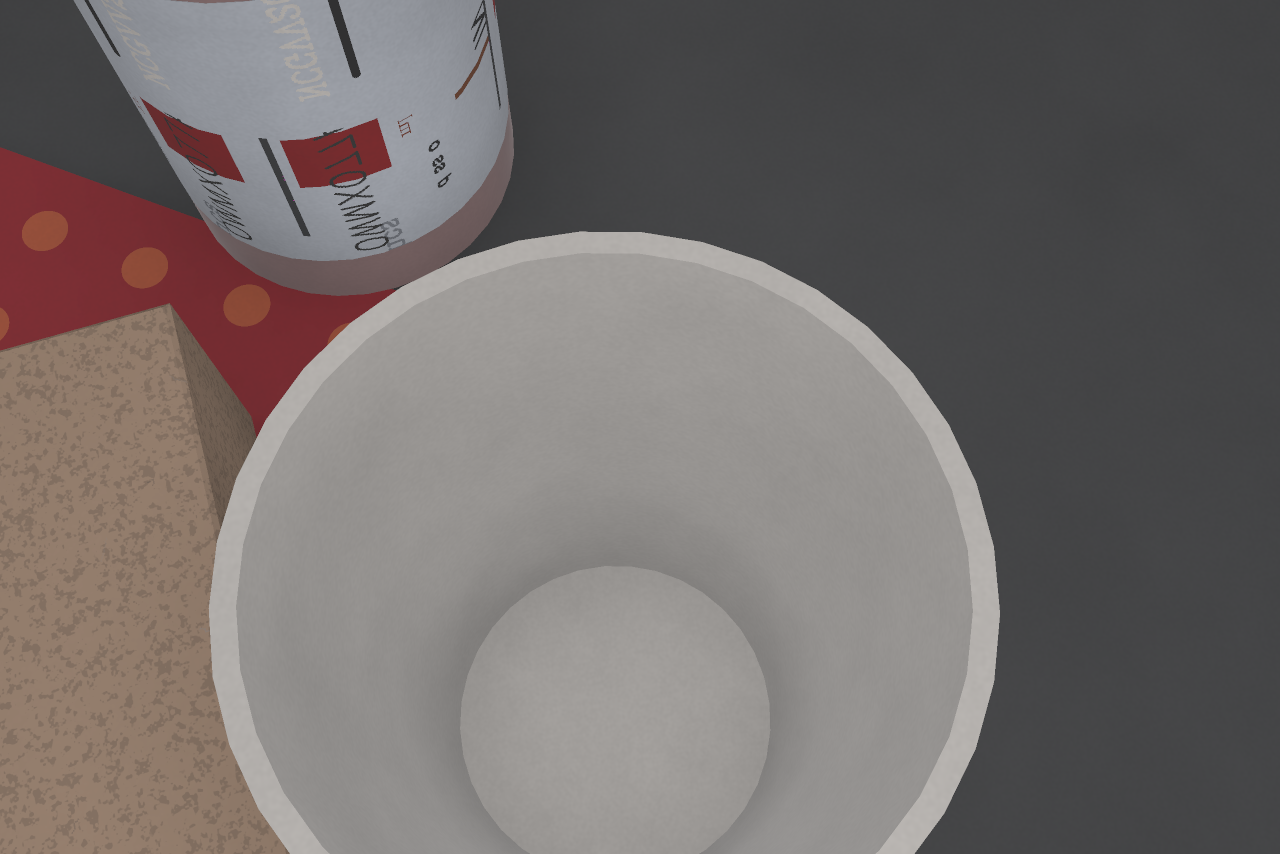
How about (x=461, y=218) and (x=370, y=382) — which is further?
(x=461, y=218)

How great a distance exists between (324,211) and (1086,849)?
0.579 ft

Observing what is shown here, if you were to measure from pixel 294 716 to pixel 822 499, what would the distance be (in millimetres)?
78

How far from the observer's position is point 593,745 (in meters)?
0.240

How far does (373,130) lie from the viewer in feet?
0.737

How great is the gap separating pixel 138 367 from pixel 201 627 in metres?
0.044

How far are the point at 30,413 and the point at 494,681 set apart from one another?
0.296ft

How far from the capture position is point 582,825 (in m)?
0.235

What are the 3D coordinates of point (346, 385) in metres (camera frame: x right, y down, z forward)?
(-0.036, -0.005, 0.163)

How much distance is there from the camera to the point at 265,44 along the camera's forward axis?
198 millimetres

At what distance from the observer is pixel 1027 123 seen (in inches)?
11.48

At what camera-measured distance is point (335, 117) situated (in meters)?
0.217

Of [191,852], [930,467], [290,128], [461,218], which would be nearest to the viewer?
[930,467]

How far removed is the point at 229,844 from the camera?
0.609 feet

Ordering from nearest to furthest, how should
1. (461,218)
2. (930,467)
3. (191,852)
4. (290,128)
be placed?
(930,467)
(191,852)
(290,128)
(461,218)

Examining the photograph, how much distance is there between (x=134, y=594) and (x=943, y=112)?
0.632ft

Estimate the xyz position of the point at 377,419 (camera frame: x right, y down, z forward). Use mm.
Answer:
(-34, -1, 174)

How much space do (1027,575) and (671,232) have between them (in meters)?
0.099

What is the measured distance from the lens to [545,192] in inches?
11.21

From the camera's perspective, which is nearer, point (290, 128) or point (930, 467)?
point (930, 467)

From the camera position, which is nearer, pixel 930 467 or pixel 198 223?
pixel 930 467

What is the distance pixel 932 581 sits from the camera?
163 millimetres

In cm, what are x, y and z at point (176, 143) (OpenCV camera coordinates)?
(-8.0, -4.9, 23.2)
